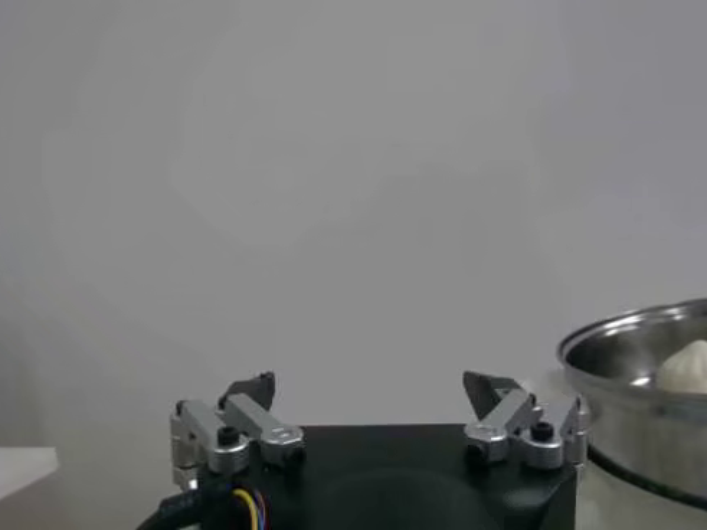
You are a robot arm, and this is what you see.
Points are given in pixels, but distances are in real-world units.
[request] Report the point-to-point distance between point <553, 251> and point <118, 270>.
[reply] 62.6 cm
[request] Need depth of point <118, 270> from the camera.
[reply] 69.3 cm
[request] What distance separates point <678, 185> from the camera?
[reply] 64.2 cm
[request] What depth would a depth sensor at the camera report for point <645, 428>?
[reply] 30.2 cm
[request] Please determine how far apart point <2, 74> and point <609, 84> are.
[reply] 86.4 cm
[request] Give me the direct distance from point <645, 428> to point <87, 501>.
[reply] 77.8 cm
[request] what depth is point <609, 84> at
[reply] 63.7 cm
